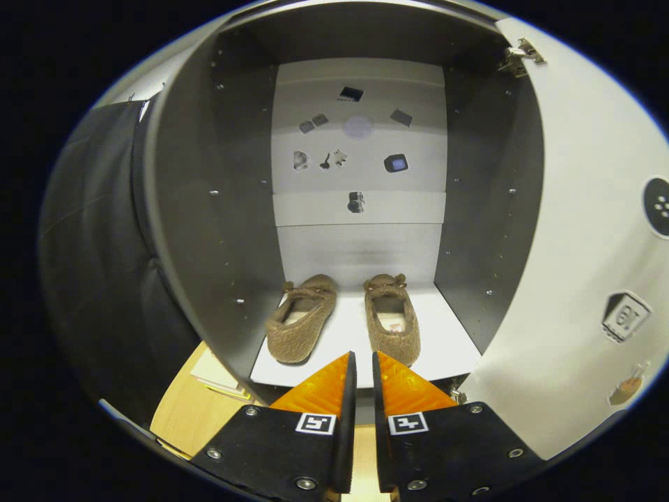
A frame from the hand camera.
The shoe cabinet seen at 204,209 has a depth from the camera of 8.5 inches.
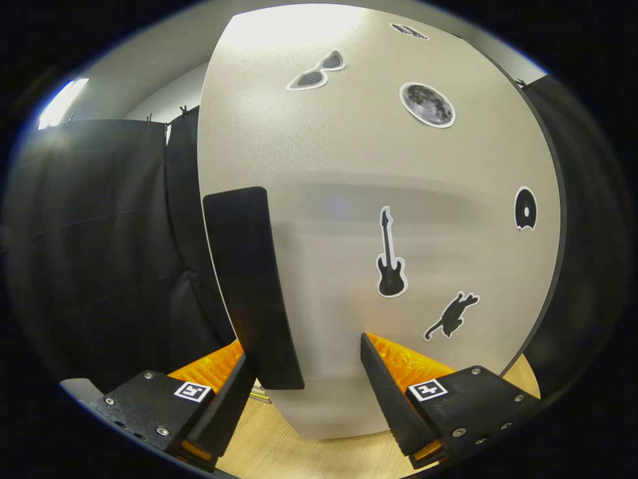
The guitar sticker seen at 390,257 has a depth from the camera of 4.9 inches.
